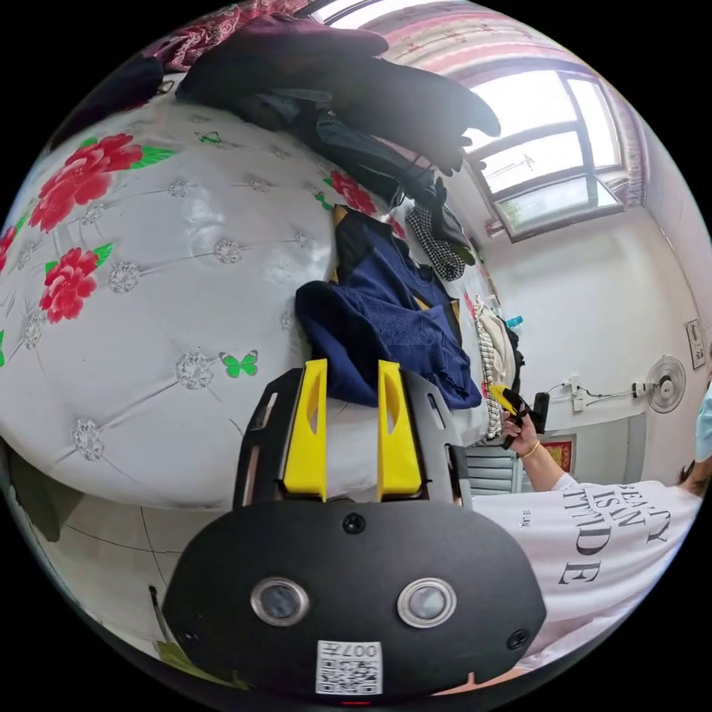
Measured point to point, the surface at [202, 340] and the surface at [281, 271] are 0.141 meters apart.
Relative to the camera, the surface at [399, 229] sits at a depth of 0.569 meters.
The distance between the camera and the surface at [281, 271] comes out to 0.259 meters.
Of the surface at [202, 340] and the surface at [249, 318], the more distant from the viewpoint is the surface at [249, 318].
Measured point to point, the surface at [244, 219] and the surface at [419, 286] are 0.452 meters apart.
The estimated depth of the surface at [419, 286] from the camera is 0.539 meters.
From the lens, the surface at [244, 219] is about 0.226 meters away.
